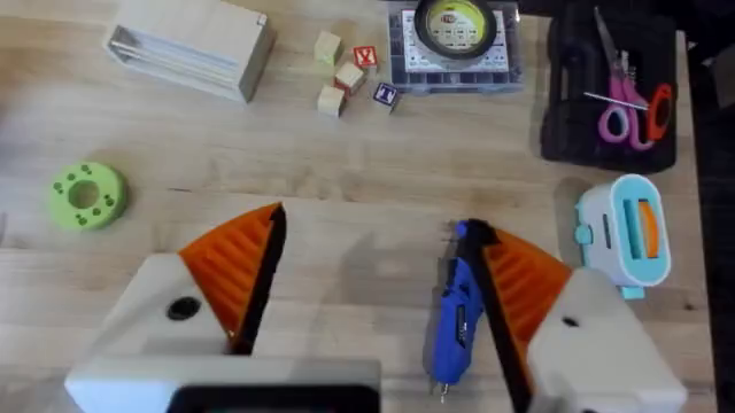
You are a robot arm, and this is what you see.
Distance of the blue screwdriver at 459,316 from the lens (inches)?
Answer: The camera is 20.2 in from the blue screwdriver at 459,316.
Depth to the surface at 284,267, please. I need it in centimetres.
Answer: It's about 54.9 cm away.
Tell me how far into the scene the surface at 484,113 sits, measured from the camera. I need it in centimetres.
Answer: The surface at 484,113 sits about 61.5 cm away.
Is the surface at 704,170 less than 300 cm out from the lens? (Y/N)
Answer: Y
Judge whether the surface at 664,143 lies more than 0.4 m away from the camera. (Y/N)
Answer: Y
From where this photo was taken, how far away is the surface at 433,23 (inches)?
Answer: Its depth is about 22.8 in.
